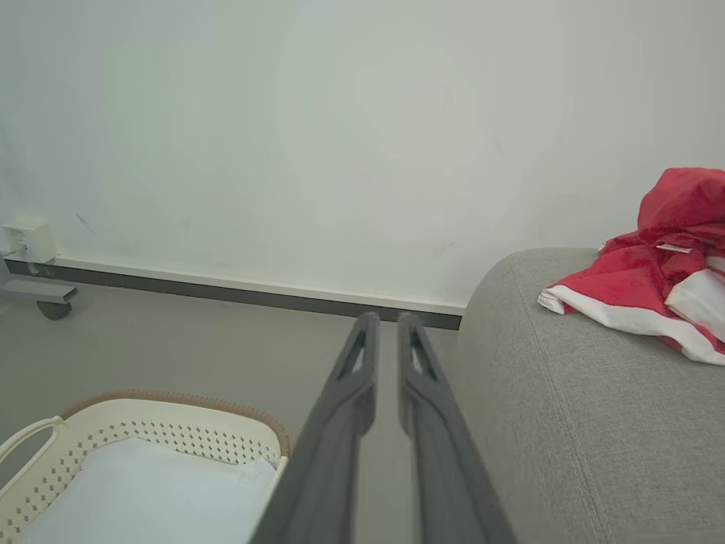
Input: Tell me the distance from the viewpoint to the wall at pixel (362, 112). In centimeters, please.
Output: Around 67.8 cm.
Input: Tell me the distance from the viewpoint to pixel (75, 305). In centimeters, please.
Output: Around 89.9 cm.
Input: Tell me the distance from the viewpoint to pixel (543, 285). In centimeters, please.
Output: Around 39.6 cm.
